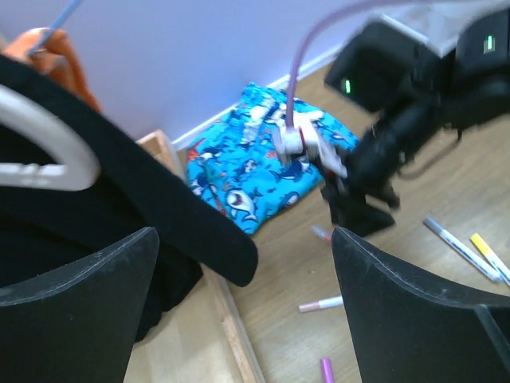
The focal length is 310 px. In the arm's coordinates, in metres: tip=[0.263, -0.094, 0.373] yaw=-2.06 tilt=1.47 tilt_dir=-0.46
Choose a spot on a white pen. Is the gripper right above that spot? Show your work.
White pen: at (475, 259)
Where the gripper would land: (321, 345)
Gap right in the picture: about 0.224 m
Gap up in the picture: about 0.098 m
Picture right, in the arm's axes = (cos(yaw), sin(yaw)) = (cos(-2.06), sin(-2.06)) = (-0.470, -0.883)
Picture up, in the arm's axes = (-sin(yaw), cos(yaw)) = (0.883, -0.470)
Move = gap right * picture right + gap up * picture up = 0.224 * (-0.470, -0.883) + 0.098 * (0.883, -0.470) = (-0.019, -0.244) m
Target = tip + move = (0.263, -0.094) + (-0.019, -0.244) = (0.244, -0.338) m
Length of the move = sqrt((-0.019)^2 + (-0.244)^2) = 0.245 m
Lined up (within 0.02 m)? 0.245 >= 0.02, so no
